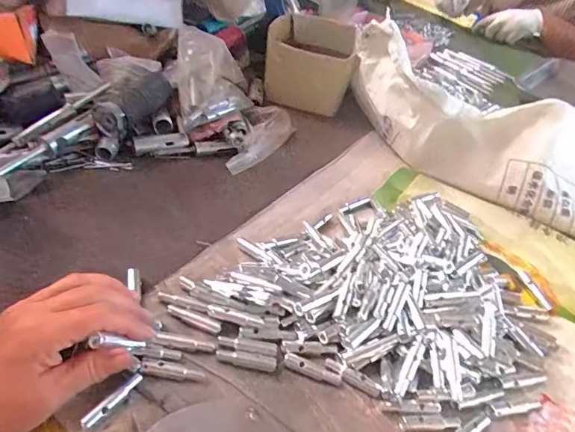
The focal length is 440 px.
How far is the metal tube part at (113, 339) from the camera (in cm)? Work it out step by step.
Edges: (87, 341), (145, 341)
Real span ~ 4.4 cm
Apparent span = 145 - 87 = 58 px
Depth = focal length * real span / apparent span = 440 * 4.4 / 58 = 33.4 cm
